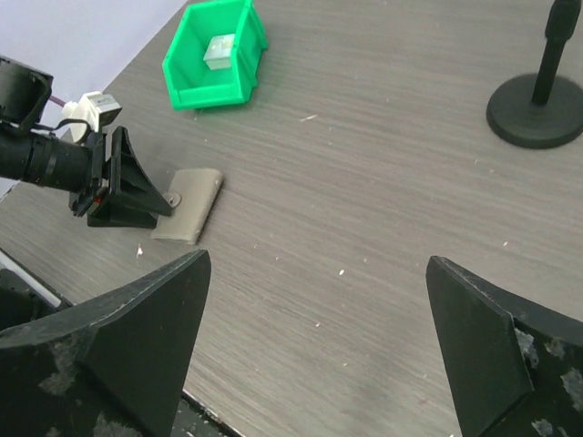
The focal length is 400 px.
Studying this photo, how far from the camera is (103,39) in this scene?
2.562ft

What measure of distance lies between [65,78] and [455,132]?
0.696 meters

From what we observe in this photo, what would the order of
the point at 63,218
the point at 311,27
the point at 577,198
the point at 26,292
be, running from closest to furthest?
the point at 577,198
the point at 26,292
the point at 63,218
the point at 311,27

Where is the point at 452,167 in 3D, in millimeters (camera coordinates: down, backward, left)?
(-61, -450, -190)

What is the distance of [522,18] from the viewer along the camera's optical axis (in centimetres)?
52.4

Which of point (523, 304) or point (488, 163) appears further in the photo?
point (488, 163)

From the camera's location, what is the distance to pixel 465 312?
107mm

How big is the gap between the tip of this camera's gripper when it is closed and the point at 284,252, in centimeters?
31.9

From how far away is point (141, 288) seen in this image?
110mm

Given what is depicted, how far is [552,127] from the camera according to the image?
0.415 metres

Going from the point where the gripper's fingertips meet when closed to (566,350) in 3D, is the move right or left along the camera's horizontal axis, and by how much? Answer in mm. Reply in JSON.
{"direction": "right", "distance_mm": 37}

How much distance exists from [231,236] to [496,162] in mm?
329

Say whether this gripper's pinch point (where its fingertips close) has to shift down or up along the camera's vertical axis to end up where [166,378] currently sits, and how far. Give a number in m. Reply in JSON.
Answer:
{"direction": "down", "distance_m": 0.028}

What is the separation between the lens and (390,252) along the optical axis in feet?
1.393

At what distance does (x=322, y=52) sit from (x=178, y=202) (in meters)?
0.322

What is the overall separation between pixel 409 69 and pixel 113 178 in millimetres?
412

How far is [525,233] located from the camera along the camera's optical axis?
387 mm

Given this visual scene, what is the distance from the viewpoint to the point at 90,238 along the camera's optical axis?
0.579m

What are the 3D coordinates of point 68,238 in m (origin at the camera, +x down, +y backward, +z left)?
(0.030, -0.591, 0.320)

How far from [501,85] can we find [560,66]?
0.087 meters

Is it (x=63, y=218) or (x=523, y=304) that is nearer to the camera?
(x=523, y=304)

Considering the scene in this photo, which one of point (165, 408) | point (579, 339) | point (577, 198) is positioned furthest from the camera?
point (577, 198)

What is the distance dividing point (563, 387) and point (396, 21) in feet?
2.116

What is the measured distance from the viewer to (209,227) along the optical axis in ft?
1.709

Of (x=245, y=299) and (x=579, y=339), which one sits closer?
(x=579, y=339)

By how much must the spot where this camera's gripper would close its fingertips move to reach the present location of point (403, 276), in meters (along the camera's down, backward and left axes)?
(0.044, -0.258, -0.109)

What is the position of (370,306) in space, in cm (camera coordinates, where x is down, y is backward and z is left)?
(9.1, -40.4, -8.2)
